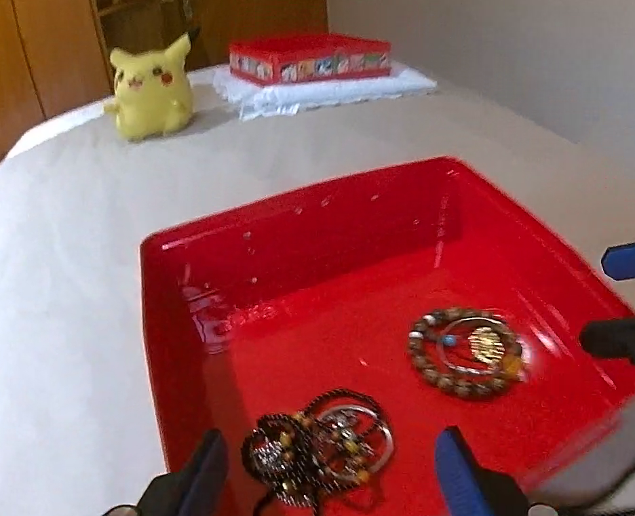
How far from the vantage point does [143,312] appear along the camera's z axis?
21.0 cm

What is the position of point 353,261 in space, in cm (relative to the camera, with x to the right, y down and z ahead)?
(2.8, 0.3, 32.5)

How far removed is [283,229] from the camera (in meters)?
0.30

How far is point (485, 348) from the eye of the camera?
0.25 m

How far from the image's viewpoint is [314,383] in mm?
245

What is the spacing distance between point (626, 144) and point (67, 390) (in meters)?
1.25

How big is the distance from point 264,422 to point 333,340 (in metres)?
0.08

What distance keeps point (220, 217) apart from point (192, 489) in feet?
0.72

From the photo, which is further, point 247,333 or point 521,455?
point 247,333

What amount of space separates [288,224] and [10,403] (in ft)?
0.85

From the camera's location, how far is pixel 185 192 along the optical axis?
0.45 metres

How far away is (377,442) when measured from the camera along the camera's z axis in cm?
20.9

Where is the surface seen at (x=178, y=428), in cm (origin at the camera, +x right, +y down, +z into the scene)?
(-6.6, 7.7, 17.4)

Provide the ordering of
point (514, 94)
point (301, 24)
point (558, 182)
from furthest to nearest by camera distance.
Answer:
point (301, 24) > point (514, 94) > point (558, 182)

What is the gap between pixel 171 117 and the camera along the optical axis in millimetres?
593

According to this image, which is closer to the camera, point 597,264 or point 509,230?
point 509,230

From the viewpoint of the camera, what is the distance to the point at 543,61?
3.464ft

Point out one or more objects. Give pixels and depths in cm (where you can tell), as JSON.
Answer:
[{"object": "red tray", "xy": [169, 353], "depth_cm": 21.4}, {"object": "yellow plush toy", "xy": [147, 91], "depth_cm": 54.4}, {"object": "white towel", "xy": [320, 94], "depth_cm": 63.6}, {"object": "silver ring", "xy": [389, 442]}]
